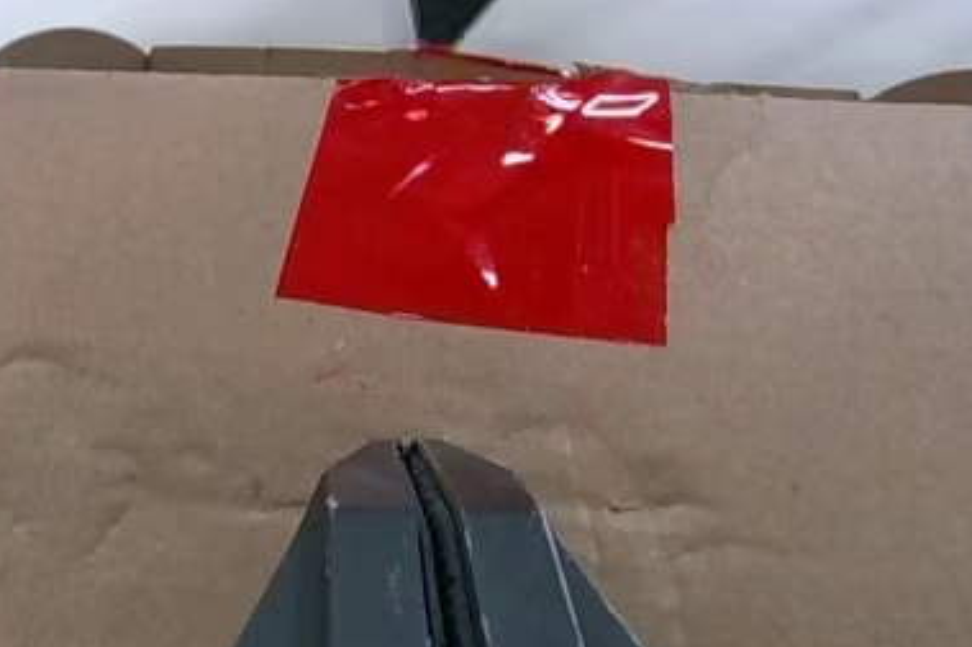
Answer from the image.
[request] In this image, is the tape narrower than 9 centimeters?
A) Yes
B) No
[reply] A
